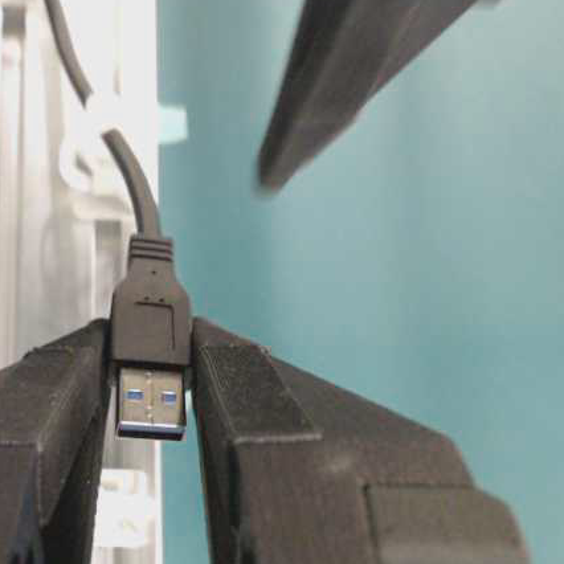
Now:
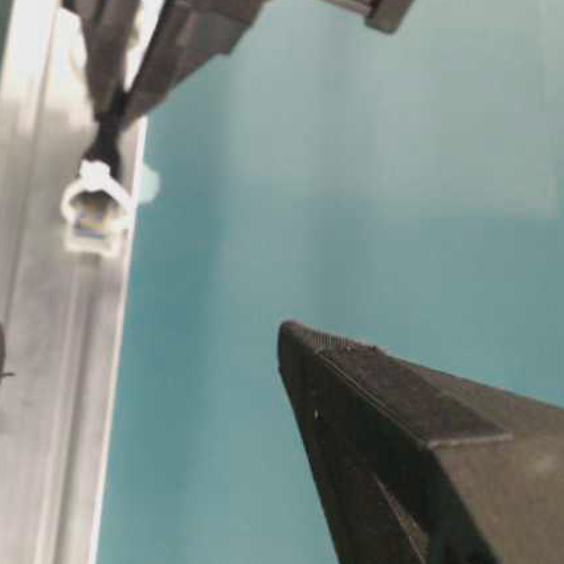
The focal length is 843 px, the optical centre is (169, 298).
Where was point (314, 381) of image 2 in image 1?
on the gripper
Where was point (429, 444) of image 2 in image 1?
on the gripper
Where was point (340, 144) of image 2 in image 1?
[430, 284]
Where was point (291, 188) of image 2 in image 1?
[372, 362]
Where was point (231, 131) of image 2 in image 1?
[278, 295]
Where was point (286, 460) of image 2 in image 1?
out of view
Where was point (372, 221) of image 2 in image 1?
[489, 390]
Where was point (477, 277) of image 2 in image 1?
out of view
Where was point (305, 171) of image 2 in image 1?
[386, 333]
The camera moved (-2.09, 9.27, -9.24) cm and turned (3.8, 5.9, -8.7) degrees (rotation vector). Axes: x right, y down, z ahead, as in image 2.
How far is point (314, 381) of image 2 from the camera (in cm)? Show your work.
Same point in image 1: it moves with the camera, so can't triangulate
Estimated depth ≈ 13.3 cm
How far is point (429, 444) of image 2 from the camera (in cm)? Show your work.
Same point in image 1: it moves with the camera, so can't triangulate
Estimated depth ≈ 8.6 cm
